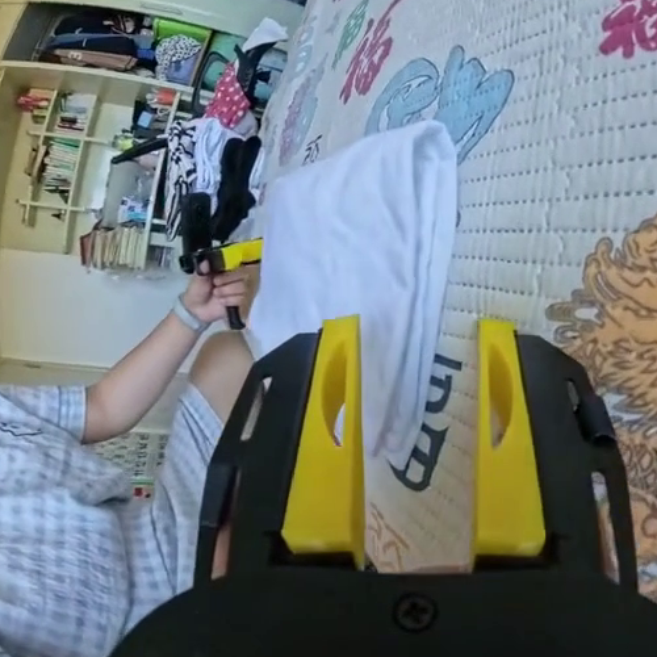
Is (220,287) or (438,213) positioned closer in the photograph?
(438,213)

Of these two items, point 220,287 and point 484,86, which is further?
point 220,287

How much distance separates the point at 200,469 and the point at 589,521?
23.94 inches

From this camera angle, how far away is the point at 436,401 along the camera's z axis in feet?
0.615

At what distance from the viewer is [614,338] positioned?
97mm

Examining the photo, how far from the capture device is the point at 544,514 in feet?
0.181

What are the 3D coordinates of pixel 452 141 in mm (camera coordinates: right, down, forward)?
(67, -110, 190)

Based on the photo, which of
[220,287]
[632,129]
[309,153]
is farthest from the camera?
[220,287]

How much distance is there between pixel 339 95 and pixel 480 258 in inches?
12.62

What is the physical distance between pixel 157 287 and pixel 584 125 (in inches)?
123.43

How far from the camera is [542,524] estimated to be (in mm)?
54

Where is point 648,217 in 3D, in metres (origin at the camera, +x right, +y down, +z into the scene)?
(0.102, -0.038, 0.086)

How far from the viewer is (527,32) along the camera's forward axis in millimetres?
138

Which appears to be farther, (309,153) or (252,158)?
(252,158)

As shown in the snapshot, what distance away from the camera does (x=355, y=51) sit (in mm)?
358

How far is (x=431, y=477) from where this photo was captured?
187 mm

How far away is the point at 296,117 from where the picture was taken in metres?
0.569

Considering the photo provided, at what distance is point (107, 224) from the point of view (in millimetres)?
2514

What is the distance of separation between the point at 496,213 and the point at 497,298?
0.042 meters

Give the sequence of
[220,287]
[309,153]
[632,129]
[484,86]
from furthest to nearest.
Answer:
[220,287] > [309,153] > [484,86] > [632,129]

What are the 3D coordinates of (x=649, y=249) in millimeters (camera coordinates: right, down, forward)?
(101, -27, 86)

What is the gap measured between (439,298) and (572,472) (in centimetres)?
13.6

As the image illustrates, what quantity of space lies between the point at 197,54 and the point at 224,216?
2.054 meters
